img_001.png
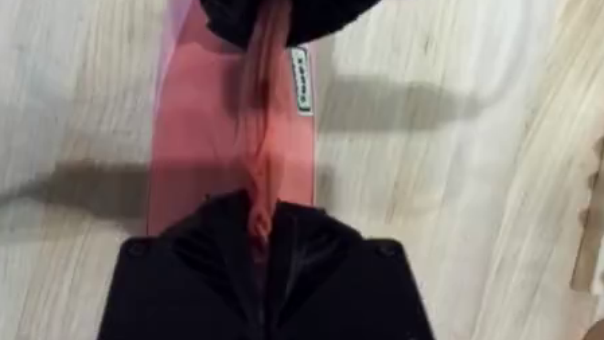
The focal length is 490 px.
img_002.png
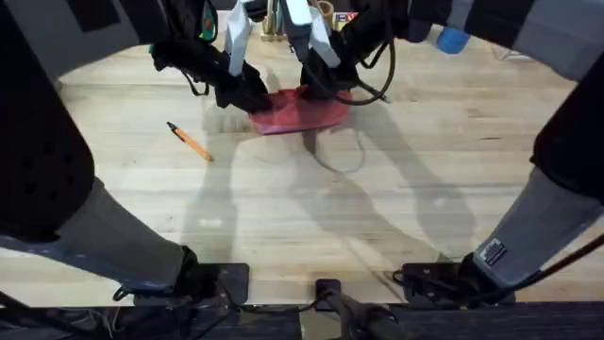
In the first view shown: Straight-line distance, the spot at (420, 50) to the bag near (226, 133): 5.9 inches.
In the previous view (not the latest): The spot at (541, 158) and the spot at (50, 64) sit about 12.0 inches from each other.
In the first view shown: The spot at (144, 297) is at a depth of 4.8 inches.
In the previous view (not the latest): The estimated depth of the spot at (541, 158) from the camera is 13.3 inches.
